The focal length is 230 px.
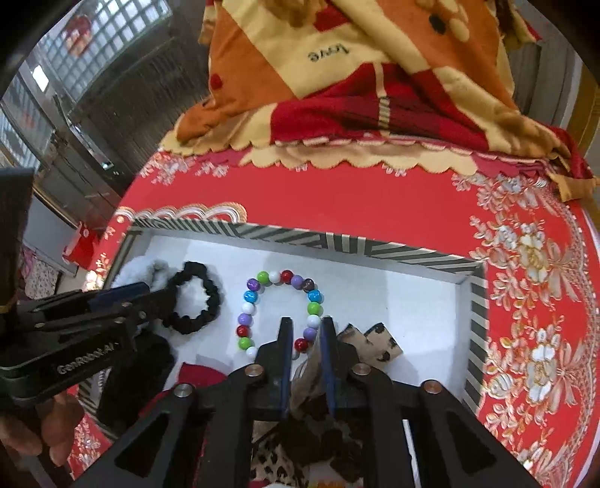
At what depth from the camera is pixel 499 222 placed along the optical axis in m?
0.159

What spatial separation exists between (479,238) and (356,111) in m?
0.192

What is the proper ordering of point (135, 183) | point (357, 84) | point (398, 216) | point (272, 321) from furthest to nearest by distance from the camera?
point (135, 183), point (357, 84), point (398, 216), point (272, 321)

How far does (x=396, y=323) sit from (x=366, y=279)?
38 mm

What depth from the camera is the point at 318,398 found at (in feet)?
0.378

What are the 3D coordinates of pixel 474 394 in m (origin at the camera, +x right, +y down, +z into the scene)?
(0.098, 0.073, 0.089)

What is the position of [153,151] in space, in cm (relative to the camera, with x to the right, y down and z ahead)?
(-58.1, -45.0, 68.2)

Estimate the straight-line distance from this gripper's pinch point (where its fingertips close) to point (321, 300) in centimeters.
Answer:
3.8

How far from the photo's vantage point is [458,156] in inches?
7.81

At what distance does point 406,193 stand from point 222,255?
0.179 meters

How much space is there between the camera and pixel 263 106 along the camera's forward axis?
10.19 inches

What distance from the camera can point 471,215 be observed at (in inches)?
6.70

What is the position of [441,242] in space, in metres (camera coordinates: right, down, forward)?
(0.116, -0.020, 0.168)

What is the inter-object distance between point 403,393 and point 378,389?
0.41 inches

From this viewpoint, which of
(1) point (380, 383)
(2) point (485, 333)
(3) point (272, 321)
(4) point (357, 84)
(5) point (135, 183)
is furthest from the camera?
(5) point (135, 183)

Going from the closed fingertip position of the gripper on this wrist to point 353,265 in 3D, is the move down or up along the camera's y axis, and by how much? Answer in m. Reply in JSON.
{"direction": "up", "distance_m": 0.037}

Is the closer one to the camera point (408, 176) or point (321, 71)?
point (408, 176)

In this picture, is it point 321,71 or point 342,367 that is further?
point 321,71

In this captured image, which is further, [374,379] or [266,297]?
[266,297]

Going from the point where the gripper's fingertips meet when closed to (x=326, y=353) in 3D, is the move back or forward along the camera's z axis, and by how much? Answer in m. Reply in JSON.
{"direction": "back", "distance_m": 0.036}

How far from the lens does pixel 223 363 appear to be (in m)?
0.158

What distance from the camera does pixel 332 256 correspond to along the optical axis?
0.166m

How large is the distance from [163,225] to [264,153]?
5.63 inches

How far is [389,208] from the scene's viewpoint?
19.1 cm

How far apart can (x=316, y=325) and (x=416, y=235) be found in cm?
11.0

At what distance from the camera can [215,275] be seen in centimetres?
19.2

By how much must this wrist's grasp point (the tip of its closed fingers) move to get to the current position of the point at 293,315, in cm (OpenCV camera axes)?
(-0.7, -0.1, 3.4)
